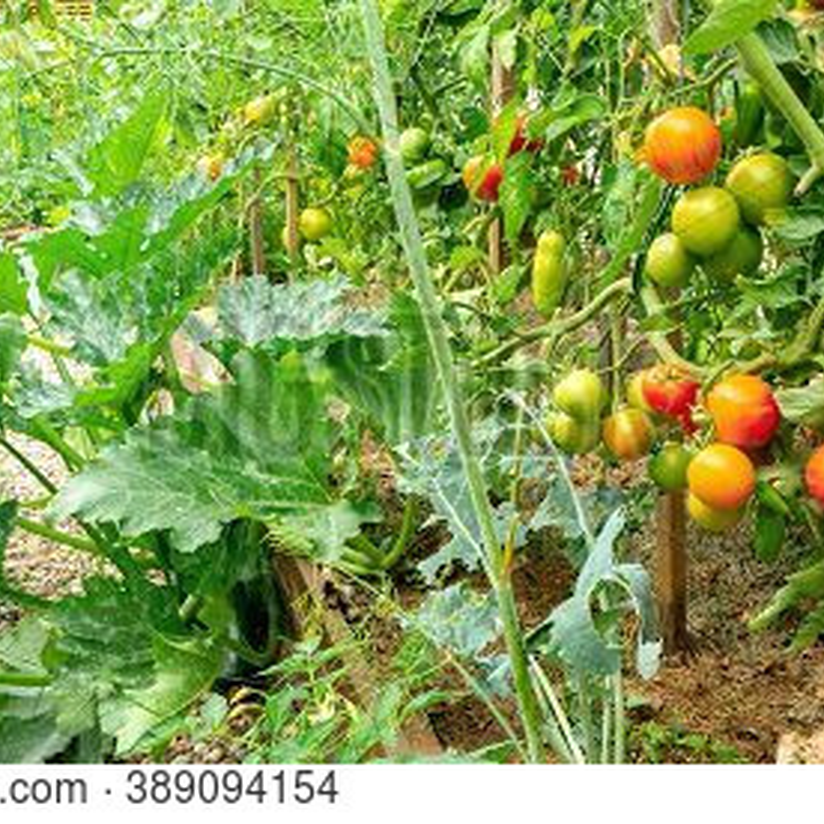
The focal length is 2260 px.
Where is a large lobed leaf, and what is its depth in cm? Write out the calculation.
Location: (225, 467)
Edges: (55, 500), (329, 449)
Apparent size = √((329 - 55)² + (500 - 449)²) = 279 px
True size ≈ 27.5 cm
Depth = focal length · true size / apparent size = 2260 · 27.5 / 279 = 222.8 cm
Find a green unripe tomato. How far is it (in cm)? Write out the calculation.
Location: (550, 273)
Edges: (547, 311), (550, 231)
Apparent size = √((550 - 547)² + (311 - 231)²) = 80 px
True size ≈ 8.1 cm
Depth = focal length · true size / apparent size = 2260 · 8.1 / 80 = 228.8 cm
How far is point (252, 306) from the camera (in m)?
2.51
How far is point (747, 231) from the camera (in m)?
1.68
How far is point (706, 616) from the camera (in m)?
2.44
